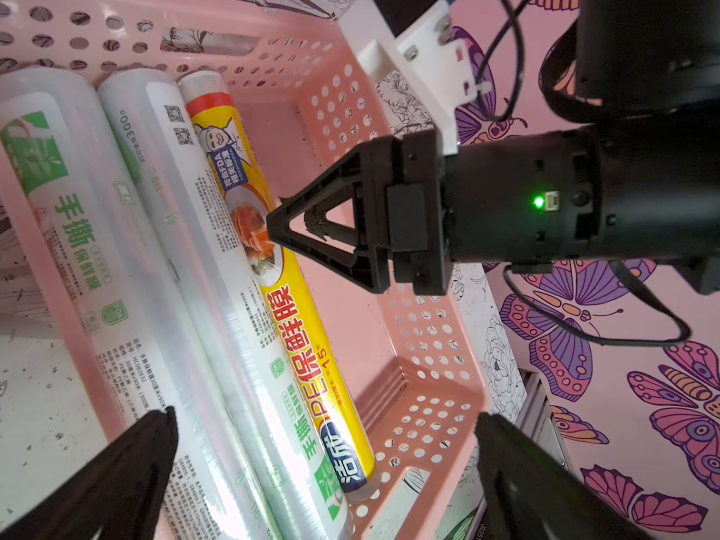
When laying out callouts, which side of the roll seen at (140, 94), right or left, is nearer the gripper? right
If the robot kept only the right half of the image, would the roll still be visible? no
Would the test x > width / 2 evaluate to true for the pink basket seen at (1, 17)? no
